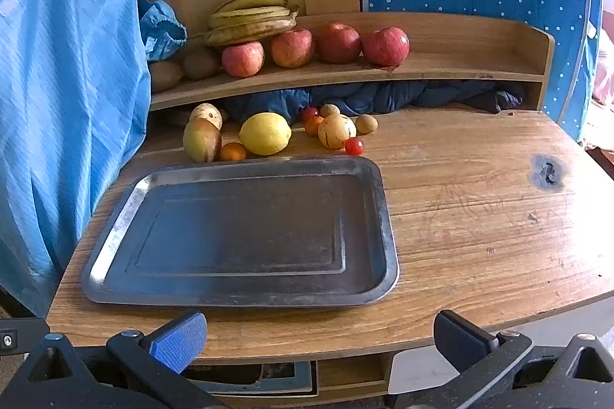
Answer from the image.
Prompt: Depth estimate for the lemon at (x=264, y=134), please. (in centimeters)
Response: 41.0 cm

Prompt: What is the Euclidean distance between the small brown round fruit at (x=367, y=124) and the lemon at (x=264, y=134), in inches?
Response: 5.4 in

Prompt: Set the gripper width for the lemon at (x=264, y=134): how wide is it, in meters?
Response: 0.059 m

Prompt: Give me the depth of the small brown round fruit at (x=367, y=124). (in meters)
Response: 0.453 m

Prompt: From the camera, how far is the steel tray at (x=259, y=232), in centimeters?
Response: 34.4 cm

